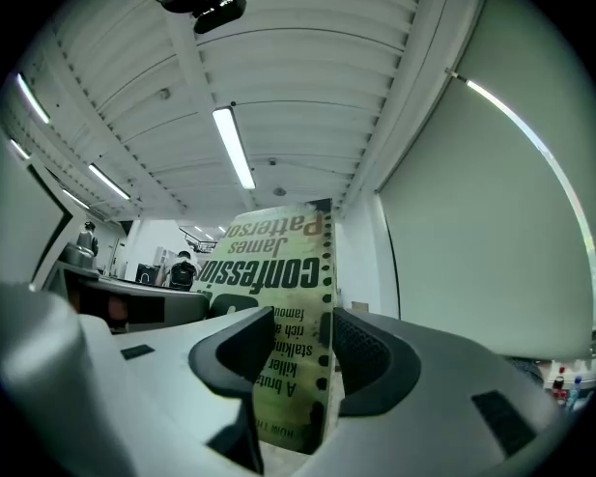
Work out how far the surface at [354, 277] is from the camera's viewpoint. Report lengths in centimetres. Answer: 229.4
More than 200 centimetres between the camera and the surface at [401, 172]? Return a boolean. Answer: false
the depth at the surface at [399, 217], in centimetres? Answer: 149.8
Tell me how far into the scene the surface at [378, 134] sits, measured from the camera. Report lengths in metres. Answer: 1.311
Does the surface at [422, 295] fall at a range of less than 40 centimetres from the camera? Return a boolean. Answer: false
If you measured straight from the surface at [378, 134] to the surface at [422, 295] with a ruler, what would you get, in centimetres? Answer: 177.2
